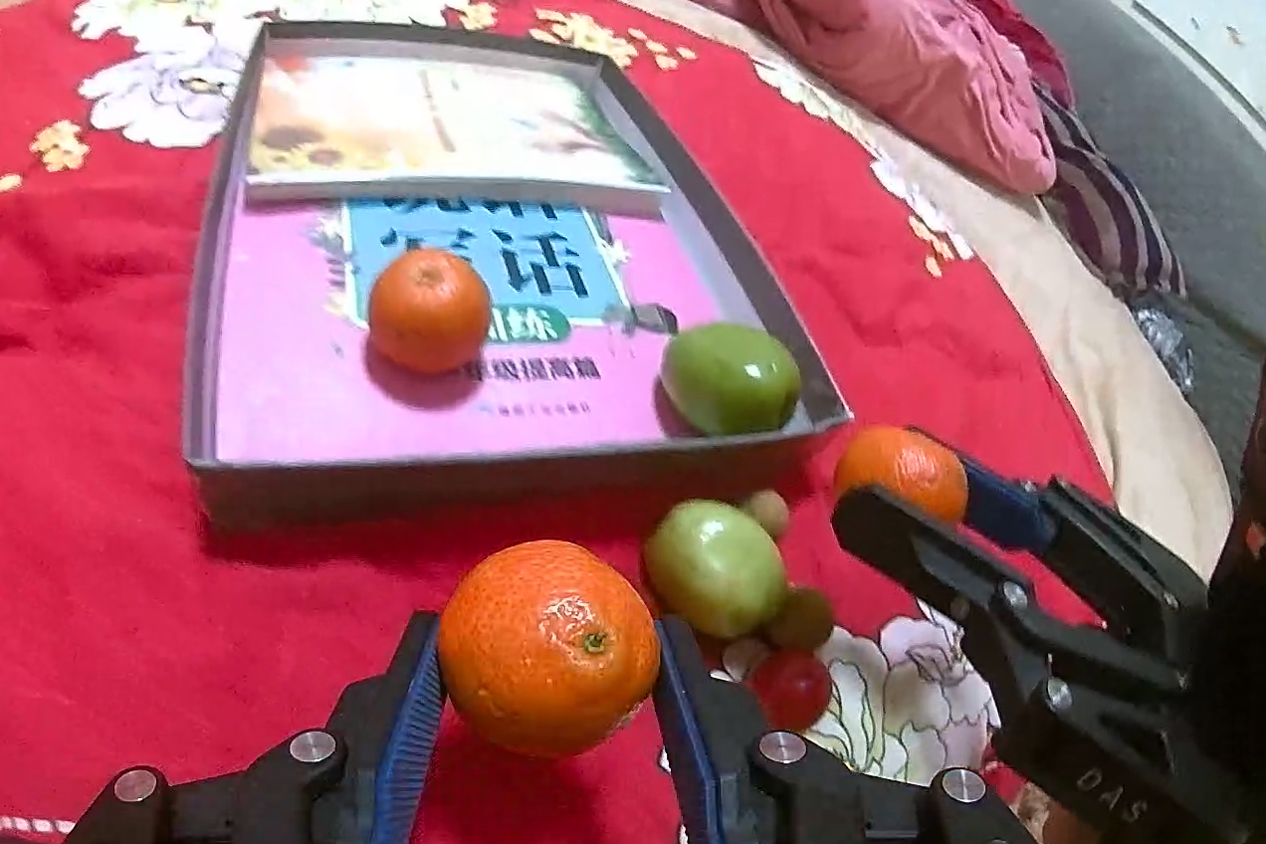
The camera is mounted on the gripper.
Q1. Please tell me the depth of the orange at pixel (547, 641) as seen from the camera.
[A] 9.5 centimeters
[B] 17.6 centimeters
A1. A

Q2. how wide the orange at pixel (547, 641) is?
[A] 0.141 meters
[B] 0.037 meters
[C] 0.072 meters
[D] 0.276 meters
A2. B

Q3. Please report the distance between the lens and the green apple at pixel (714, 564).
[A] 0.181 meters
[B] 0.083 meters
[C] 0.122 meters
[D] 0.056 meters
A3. A

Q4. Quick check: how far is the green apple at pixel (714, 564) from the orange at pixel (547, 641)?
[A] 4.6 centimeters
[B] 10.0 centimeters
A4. B

